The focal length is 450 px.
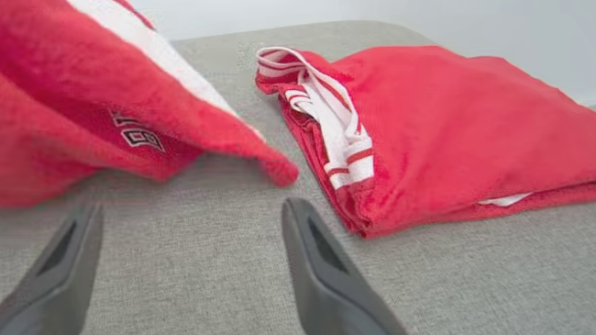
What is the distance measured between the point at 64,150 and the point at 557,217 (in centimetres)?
25.1

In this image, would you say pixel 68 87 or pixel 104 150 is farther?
pixel 104 150

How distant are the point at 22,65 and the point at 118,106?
0.136ft

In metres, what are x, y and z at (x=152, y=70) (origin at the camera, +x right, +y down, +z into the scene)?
(-0.062, -0.042, 0.189)

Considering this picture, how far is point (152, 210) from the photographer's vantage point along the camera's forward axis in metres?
0.232

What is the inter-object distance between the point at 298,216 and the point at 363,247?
133 millimetres

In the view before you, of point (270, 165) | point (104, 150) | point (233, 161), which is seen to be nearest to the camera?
point (104, 150)

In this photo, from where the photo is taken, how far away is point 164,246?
8.47 inches

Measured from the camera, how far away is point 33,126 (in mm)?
170

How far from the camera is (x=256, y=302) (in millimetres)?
200

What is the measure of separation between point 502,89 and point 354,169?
142 millimetres

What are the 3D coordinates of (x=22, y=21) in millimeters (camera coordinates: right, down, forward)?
(-104, -56, 158)

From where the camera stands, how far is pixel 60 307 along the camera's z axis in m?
0.074

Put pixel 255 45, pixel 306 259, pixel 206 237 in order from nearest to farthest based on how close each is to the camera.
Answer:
1. pixel 306 259
2. pixel 206 237
3. pixel 255 45

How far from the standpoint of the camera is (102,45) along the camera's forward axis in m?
0.172

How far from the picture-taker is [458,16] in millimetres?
762

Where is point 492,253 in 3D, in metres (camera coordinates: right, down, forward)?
(0.093, 0.042, 0.236)

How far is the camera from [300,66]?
32.0cm

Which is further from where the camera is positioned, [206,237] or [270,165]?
[270,165]

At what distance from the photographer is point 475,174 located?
0.243 m

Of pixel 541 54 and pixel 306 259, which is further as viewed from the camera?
pixel 541 54

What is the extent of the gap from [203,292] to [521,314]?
5.53 inches

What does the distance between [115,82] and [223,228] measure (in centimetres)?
9.1
